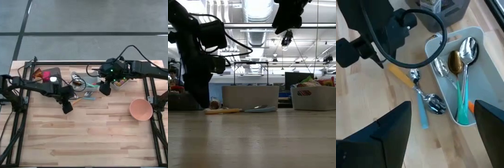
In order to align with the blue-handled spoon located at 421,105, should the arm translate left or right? left
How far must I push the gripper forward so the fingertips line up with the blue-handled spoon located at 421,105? around 22.4 centimetres
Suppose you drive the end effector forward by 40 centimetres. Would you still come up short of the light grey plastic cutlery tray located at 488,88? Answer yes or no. no
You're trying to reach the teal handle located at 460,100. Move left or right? right
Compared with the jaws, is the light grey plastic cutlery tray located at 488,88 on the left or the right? right
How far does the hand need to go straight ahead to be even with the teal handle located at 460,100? around 19.2 centimetres
